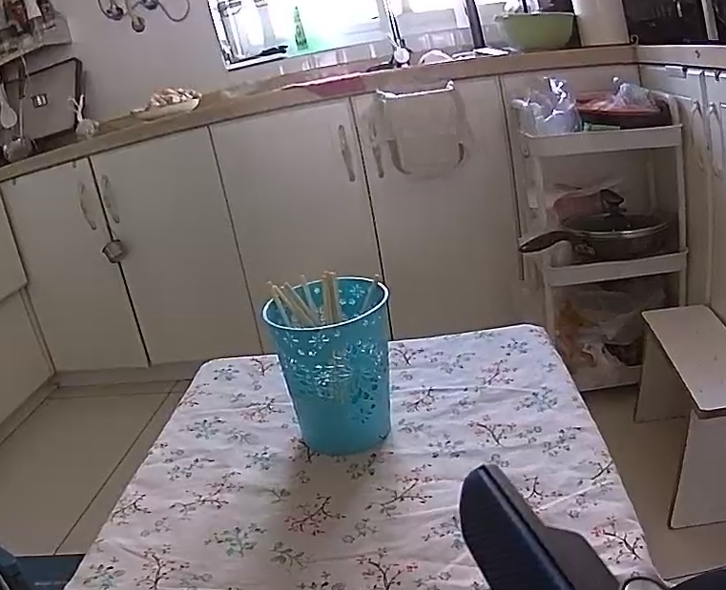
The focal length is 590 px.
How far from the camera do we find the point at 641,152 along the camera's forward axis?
130.6cm

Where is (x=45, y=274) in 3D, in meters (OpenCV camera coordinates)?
(-0.947, -0.069, 1.579)

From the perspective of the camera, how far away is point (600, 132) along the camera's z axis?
109.0cm

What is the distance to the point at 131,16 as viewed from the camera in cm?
176.4

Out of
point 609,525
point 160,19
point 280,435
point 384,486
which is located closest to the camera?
point 609,525

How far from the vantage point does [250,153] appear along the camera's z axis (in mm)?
1425

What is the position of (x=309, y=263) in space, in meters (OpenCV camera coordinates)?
(-0.139, -0.082, 1.527)

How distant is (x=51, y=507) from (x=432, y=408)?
40.49 inches

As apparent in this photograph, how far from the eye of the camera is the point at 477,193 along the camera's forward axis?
1418 mm

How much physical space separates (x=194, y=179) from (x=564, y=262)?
932 millimetres

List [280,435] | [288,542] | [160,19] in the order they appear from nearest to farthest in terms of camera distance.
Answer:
[288,542] → [280,435] → [160,19]

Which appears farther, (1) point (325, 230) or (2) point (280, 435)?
(1) point (325, 230)

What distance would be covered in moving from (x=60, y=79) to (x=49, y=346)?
96.1cm

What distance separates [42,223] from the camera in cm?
151.8

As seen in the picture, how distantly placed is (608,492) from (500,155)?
3.412ft

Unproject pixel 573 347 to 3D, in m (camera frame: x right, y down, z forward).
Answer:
(0.496, 0.115, 1.303)

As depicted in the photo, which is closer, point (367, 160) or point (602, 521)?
point (602, 521)

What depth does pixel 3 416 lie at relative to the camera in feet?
4.767

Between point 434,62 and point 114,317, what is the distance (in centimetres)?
115.0

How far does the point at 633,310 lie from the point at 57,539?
1411 millimetres

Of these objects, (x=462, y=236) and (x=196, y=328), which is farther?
(x=196, y=328)

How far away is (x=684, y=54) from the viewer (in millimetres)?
992

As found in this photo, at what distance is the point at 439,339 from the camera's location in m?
0.813
